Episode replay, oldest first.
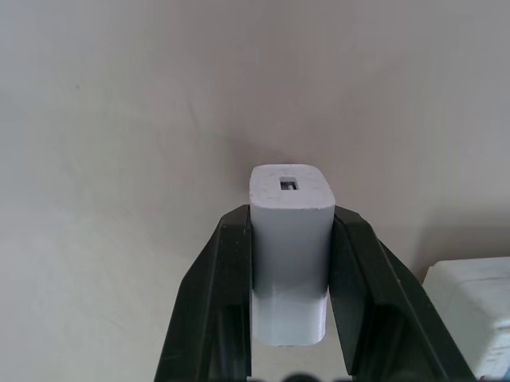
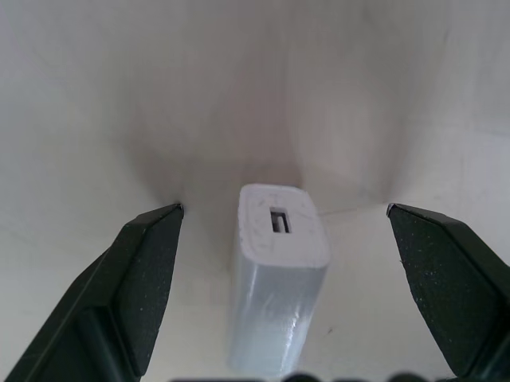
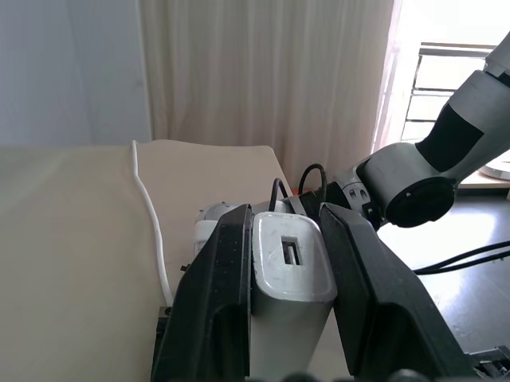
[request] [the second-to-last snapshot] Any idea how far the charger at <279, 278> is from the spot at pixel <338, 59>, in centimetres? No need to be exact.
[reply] Roughly 6 cm.
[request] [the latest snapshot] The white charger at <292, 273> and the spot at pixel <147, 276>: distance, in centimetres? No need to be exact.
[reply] It comes to 27 cm.
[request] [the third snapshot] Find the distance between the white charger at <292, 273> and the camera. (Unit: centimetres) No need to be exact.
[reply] 8 cm.
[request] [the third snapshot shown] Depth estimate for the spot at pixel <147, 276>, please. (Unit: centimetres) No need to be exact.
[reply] 32 cm.
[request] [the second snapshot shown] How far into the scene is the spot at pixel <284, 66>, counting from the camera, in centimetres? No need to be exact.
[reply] Close to 8 cm.
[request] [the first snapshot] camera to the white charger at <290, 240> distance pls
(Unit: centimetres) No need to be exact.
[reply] Maybe 8 cm.
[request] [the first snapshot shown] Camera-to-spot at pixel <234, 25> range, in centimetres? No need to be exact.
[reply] Roughly 9 cm.
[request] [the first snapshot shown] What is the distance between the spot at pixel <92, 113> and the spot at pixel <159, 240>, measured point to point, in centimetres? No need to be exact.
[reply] Just about 5 cm.
